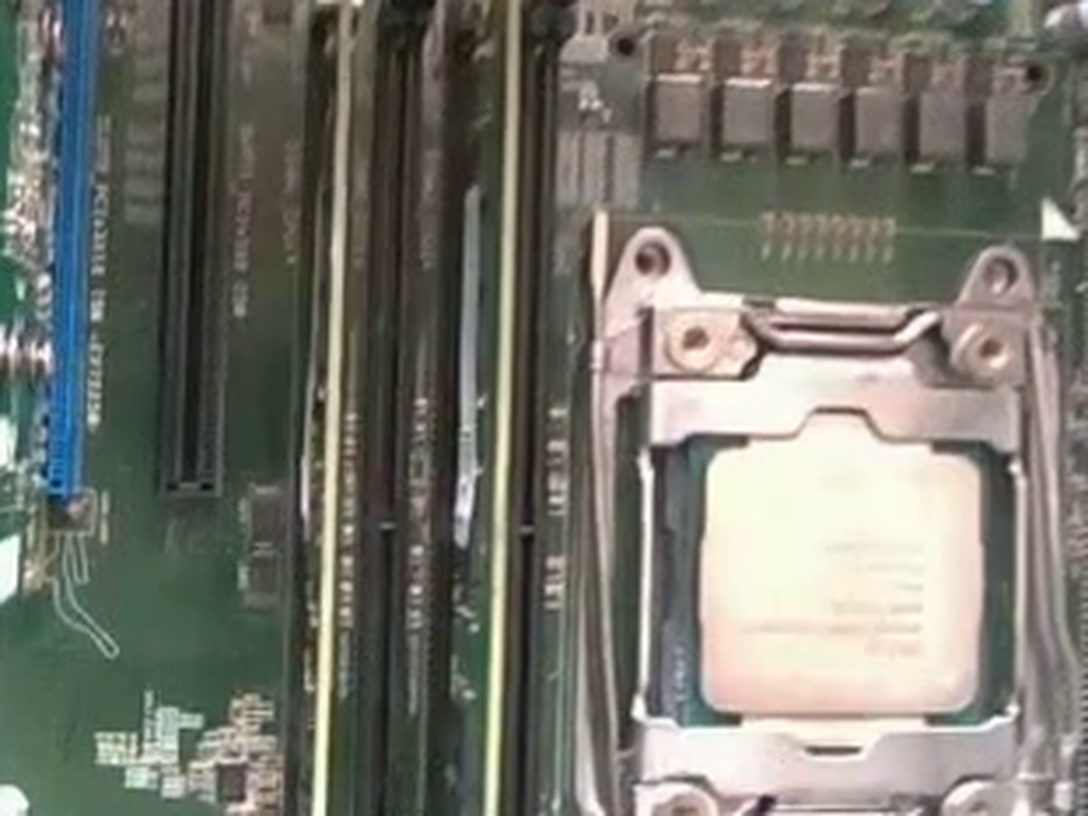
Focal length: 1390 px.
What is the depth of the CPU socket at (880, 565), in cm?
21.8
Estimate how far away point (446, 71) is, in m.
0.202
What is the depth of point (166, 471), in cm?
19.5
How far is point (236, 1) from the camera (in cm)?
20.3
